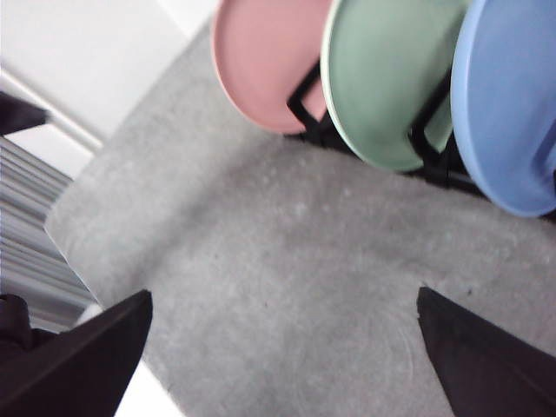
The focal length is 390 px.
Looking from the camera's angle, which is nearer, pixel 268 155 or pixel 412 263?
pixel 412 263

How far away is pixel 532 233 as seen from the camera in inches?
13.21

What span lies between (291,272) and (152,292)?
0.722 feet

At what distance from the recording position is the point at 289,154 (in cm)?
53.7

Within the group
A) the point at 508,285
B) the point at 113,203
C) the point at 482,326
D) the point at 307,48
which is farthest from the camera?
the point at 113,203

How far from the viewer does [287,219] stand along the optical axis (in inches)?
18.83

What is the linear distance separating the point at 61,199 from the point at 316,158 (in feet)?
1.947

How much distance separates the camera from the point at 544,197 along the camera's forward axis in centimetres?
31.4

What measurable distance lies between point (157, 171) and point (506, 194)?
1.812 ft

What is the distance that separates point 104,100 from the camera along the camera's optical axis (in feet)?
4.836

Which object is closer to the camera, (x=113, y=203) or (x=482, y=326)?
(x=482, y=326)

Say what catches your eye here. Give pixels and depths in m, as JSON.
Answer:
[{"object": "blue plate", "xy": [512, 105], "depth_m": 0.302}, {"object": "pink plate", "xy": [260, 61], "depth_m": 0.478}, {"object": "green plate", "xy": [391, 78], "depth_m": 0.371}]

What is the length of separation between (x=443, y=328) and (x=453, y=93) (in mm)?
188

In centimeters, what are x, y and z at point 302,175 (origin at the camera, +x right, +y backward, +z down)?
(2.3, -50.4, -4.2)

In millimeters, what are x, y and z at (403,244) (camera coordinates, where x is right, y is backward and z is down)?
(116, -385, 37)

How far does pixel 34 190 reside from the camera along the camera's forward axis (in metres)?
1.404

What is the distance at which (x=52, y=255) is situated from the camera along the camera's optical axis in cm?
152.3

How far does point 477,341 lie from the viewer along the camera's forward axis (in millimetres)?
90
